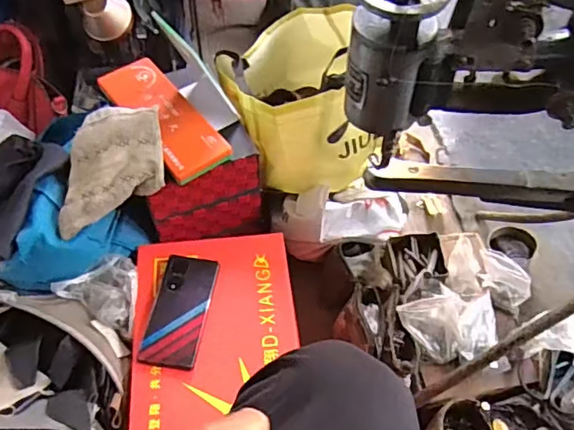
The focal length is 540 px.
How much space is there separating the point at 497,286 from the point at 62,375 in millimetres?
607

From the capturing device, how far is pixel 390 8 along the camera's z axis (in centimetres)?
33.7

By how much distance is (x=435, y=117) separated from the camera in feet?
3.579

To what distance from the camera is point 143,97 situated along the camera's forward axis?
77.9 centimetres

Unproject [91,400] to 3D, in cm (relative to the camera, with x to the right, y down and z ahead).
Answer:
(-23.9, 22.7, 66.5)

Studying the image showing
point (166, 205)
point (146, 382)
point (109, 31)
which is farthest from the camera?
point (109, 31)

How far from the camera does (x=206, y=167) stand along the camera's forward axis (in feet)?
2.395

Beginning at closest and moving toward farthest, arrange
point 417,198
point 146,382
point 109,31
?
point 146,382 < point 109,31 < point 417,198

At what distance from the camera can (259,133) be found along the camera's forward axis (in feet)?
2.626

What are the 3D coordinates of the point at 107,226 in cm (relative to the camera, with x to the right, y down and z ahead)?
(-24.8, 1.5, 75.3)

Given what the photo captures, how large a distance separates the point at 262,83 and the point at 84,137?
0.337 m

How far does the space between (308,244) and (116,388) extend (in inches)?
13.44

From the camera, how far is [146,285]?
74.8 centimetres

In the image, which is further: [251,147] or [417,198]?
[417,198]

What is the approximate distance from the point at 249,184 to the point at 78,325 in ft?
0.996

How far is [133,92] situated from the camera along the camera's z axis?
791 mm

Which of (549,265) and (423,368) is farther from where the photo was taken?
(549,265)

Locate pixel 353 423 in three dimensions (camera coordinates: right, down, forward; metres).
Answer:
(0.047, 0.146, 0.382)

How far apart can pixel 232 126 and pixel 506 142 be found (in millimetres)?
568

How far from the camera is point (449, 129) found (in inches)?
42.72

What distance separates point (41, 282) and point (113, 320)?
0.379 feet

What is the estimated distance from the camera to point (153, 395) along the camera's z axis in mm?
673

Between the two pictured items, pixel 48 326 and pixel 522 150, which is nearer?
pixel 48 326
